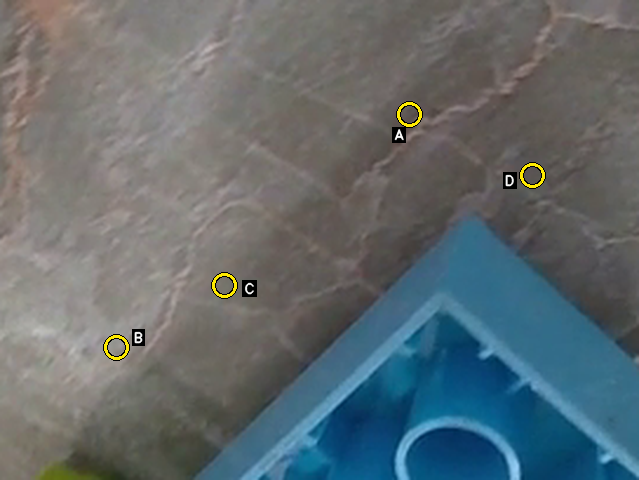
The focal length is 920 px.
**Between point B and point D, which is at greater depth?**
Point B

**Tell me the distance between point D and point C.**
~1.7 inches

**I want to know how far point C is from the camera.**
~4.8 inches

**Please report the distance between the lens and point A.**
~4.1 inches

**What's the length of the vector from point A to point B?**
~2.2 inches

